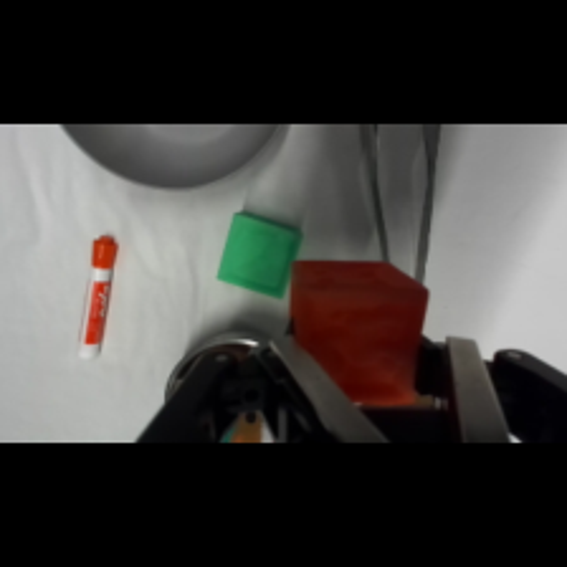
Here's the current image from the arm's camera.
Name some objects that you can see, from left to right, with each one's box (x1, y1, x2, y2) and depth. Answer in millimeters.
1. gray bowl: [63, 124, 278, 190], 261 mm
2. red marker: [78, 235, 119, 359], 284 mm
3. green block: [218, 213, 301, 299], 243 mm

